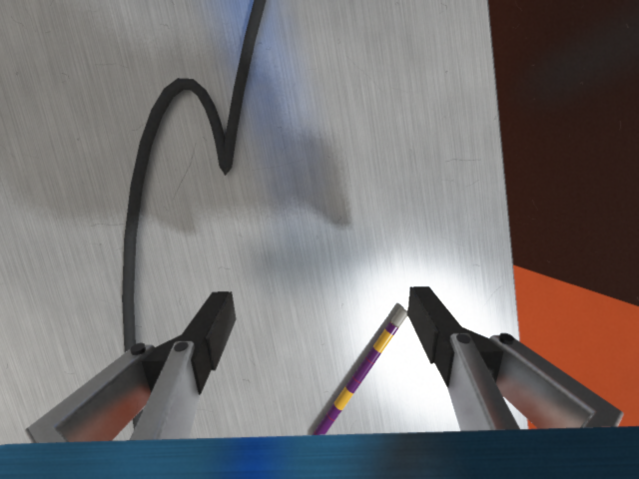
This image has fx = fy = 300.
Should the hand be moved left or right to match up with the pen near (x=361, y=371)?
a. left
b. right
b
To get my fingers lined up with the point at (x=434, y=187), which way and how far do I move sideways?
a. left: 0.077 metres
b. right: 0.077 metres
b
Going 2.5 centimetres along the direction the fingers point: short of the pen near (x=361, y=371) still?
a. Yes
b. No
a
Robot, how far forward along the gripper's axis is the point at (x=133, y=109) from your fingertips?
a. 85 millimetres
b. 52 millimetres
a
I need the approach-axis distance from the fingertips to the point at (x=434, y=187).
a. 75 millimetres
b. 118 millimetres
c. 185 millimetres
a
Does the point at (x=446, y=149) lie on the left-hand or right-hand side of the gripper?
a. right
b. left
a
